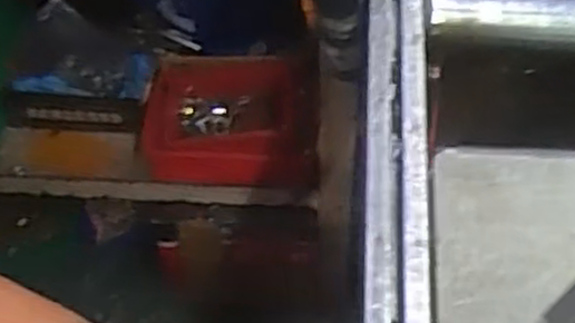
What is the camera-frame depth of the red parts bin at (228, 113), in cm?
99.1
